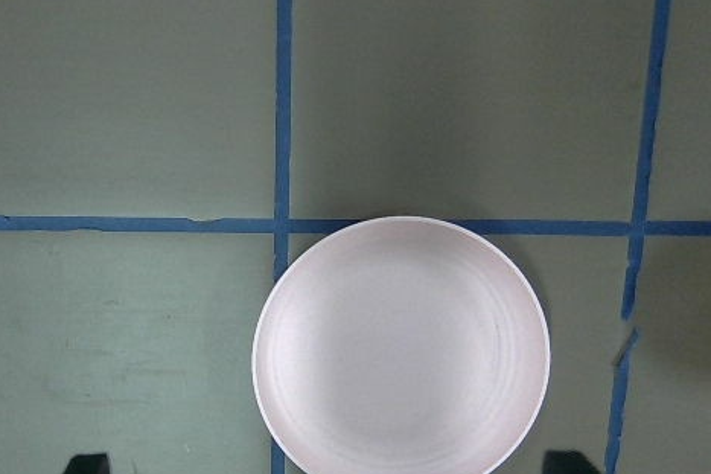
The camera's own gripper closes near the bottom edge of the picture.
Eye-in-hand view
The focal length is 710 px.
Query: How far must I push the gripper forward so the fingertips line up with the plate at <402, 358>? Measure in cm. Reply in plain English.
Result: The plate at <402, 358> lies ahead of the gripper tips, along the gripper axis, by 33.2 centimetres.
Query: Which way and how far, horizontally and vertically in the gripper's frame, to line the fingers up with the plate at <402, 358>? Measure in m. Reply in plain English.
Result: The alignment correction needed for the plate at <402, 358> in the end effector's frame is 0.072 metres right and 0.073 metres down.
